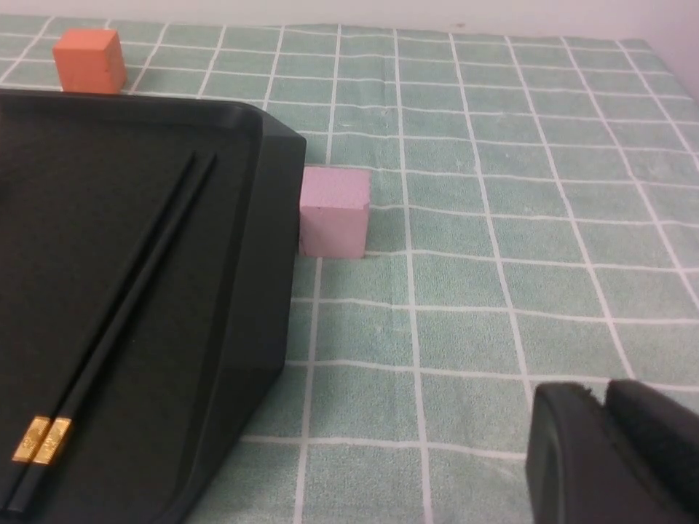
depth from camera for the spot at pixel 225,199 37.6cm
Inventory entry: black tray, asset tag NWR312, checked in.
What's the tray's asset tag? The tray's asset tag is NWR312.
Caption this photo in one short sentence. Two small cubes and a black tray holding two dark sticks sit on a green checked cloth.
At what distance from the camera does the pale pink cube at 333,213 appear? 33.2cm
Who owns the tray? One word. Unknown
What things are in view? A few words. Two cubes, black tray, two black sticks, checked cloth, dark gripper
